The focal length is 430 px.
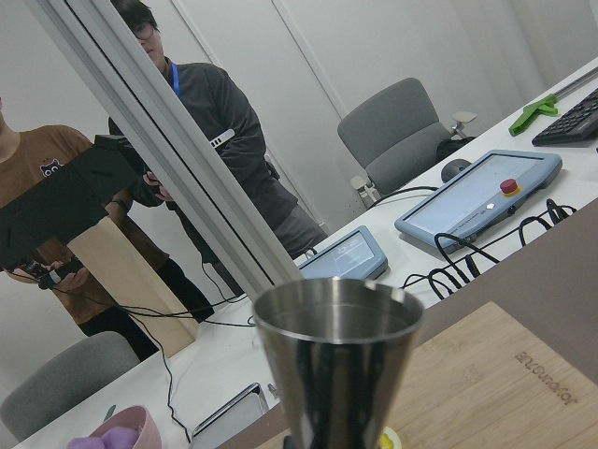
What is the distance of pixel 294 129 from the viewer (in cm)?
236.3

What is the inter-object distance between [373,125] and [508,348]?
5.682 ft

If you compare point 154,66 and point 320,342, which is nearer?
point 320,342

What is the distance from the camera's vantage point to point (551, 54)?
2044mm

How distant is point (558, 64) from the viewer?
2066 mm

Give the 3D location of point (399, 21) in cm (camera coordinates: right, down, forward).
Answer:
(53.6, -110.1, 233.1)

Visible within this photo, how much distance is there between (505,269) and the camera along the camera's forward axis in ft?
1.738

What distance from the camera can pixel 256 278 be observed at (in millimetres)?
475

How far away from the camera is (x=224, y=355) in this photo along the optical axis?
0.993 metres

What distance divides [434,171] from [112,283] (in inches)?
35.07

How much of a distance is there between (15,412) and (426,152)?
184.9cm

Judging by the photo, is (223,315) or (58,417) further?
(58,417)

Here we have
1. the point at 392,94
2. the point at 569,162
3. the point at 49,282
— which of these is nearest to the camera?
the point at 569,162

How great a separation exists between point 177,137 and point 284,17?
2.043 meters

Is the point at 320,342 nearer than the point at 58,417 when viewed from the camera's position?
Yes

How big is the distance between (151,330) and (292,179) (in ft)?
4.746

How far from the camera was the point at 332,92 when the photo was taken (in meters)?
2.348

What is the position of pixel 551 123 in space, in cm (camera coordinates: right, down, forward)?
(60.3, -24.9, 103.7)

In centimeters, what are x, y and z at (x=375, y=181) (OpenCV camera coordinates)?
(35.4, -21.1, 203.4)

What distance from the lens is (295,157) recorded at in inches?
94.57

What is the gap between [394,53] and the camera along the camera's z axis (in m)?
2.371

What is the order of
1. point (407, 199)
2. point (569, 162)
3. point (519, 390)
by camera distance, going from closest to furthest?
point (519, 390)
point (569, 162)
point (407, 199)

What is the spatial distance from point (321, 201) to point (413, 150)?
25.53 inches
